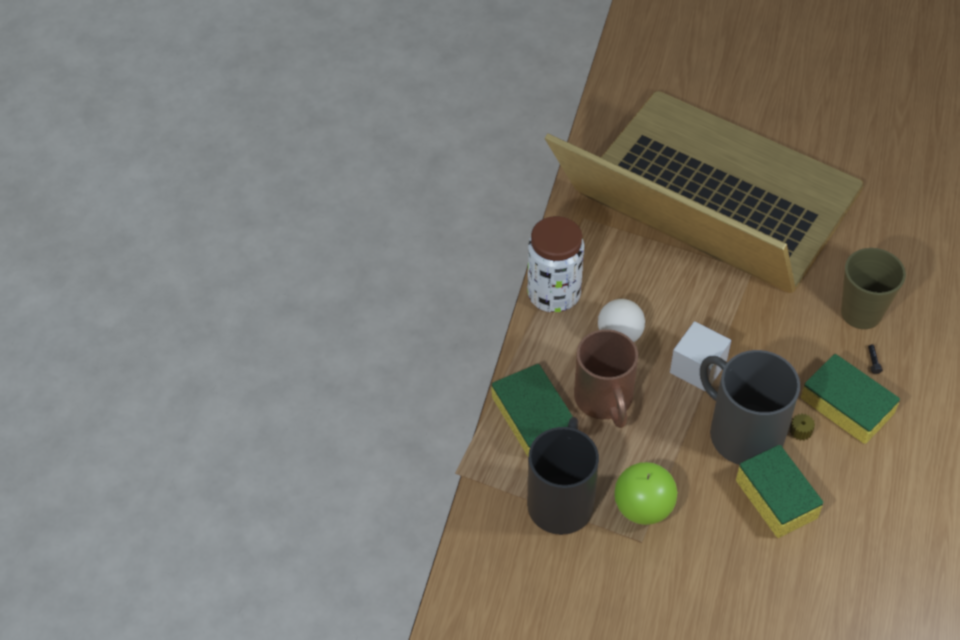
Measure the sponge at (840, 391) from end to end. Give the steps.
True span ≈ 9.8 cm
Edge pixels: (815, 373), (884, 422)
Span in pixels = √((884 − 815)² + (422 − 373)²) = 85 px
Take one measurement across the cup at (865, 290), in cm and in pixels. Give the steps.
True span ≈ 10.0 cm
Edge pixels: (849, 323), (885, 250)
Span in pixels = √((885 − 849)² + (323 − 250)²) = 81 px
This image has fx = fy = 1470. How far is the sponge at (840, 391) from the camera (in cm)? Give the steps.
Distance = focal length × true span / span in pixels = 1470 × 9.8 / 85 = 169.5 cm
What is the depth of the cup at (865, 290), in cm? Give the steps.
Distance = focal length × true span / span in pixels = 1470 × 10.0 / 81 = 181.5 cm
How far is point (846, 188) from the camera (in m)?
1.937
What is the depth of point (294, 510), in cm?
238.1
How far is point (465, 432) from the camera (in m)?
2.464
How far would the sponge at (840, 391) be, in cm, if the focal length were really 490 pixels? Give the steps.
Distance = focal length × true span / span in pixels = 490 × 9.8 / 85 = 56.5 cm
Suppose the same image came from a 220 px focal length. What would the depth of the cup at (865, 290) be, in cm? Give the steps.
Distance = focal length × true span / span in pixels = 220 × 10.0 / 81 = 27.2 cm
